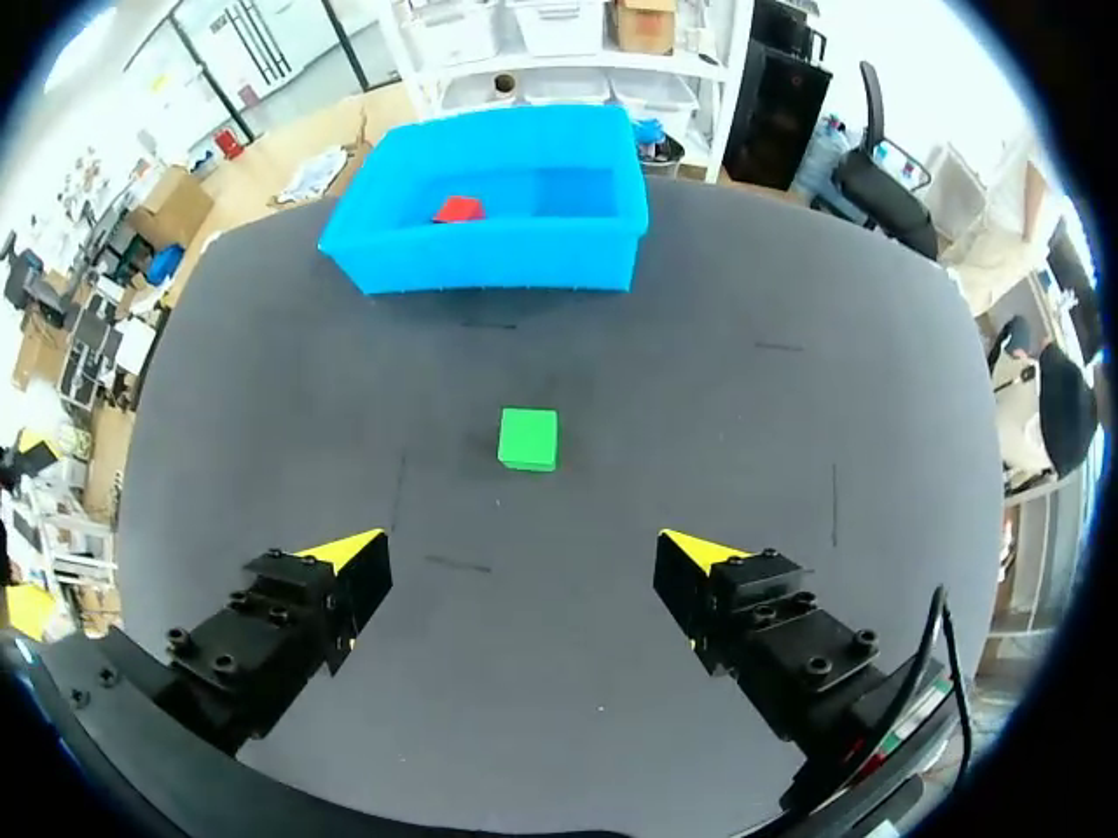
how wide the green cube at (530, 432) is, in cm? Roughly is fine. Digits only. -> 3
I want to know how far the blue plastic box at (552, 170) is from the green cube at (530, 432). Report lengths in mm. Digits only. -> 260
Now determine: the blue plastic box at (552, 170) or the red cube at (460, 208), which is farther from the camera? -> blue plastic box
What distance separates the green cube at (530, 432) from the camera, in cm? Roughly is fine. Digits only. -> 19
